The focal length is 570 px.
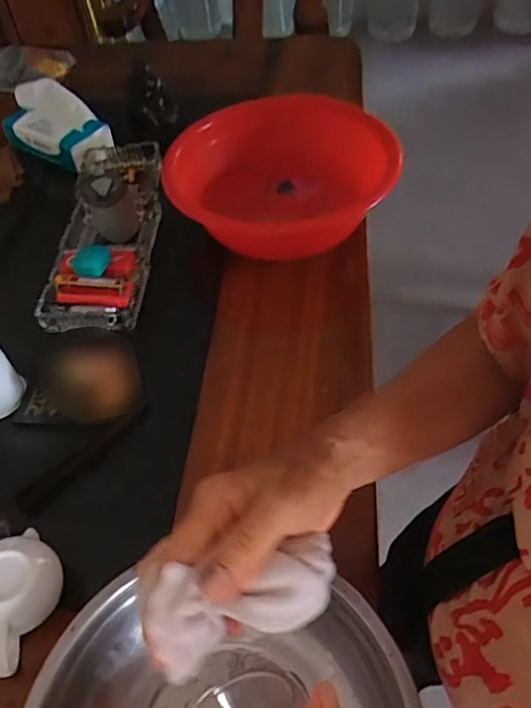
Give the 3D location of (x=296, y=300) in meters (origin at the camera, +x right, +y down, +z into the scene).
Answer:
(0.040, -0.069, 0.729)

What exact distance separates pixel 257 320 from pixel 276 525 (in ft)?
1.464

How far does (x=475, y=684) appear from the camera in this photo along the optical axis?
36.1cm

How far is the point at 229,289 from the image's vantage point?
2.410 feet

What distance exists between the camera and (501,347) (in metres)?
0.363

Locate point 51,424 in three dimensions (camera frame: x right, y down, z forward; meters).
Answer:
(-0.231, 0.077, 0.615)

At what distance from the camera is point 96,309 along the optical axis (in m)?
0.678

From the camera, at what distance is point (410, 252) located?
209.8 centimetres

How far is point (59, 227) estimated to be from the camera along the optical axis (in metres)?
0.855

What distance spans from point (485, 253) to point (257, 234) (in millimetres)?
1794

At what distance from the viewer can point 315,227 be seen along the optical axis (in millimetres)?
667

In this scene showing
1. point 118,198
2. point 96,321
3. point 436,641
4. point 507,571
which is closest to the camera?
point 507,571

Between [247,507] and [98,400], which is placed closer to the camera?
[247,507]

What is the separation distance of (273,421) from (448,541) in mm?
222

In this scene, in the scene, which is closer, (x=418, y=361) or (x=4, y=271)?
(x=418, y=361)

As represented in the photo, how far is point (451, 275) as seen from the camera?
2.173 metres

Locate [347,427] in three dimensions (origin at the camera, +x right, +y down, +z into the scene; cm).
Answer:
(4.7, 4.2, 32.6)

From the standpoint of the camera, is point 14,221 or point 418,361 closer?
point 418,361

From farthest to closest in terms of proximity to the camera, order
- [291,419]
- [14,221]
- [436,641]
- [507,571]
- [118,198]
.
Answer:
[14,221] → [118,198] → [291,419] → [436,641] → [507,571]

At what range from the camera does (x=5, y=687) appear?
1.469ft

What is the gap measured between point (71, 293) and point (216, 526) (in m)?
0.484

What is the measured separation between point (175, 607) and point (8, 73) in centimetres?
121.6

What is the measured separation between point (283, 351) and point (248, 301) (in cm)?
9.5
